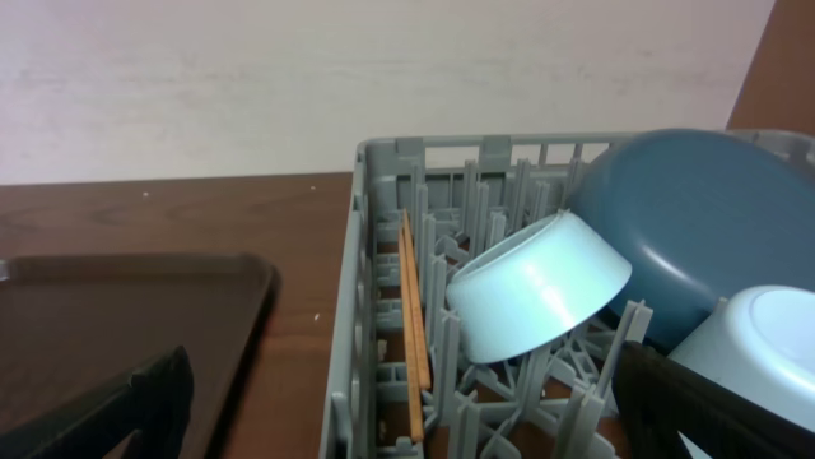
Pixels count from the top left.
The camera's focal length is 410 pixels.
Distance, please: fingertips to the grey rack at (349, 319).
a) 214 millimetres b) 64 millimetres c) 117 millimetres
c
The flat brown serving tray at (115, 319): how far in front of the fingers, along the direction the hand points?
a) 397 millimetres b) 748 millimetres c) 211 millimetres d) 1409 millimetres
c
If I wanted my jaws lined up with the flat brown serving tray at (115, 319), how far would I slide sideways?
a) 247 millimetres left b) 247 millimetres right
a
